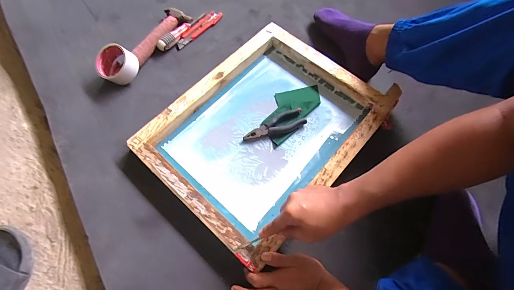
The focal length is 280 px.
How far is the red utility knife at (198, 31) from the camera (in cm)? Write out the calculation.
Edges: (176, 43), (220, 12)
True size parallel to the image plane ≈ 14.7 cm
Size in the image = √((220 − 176)² + (43 − 12)²) = 54 px
Distance from the camera = focal length × true size ÷ size in the image = 280 × 14.7 ÷ 54 = 76.2 cm
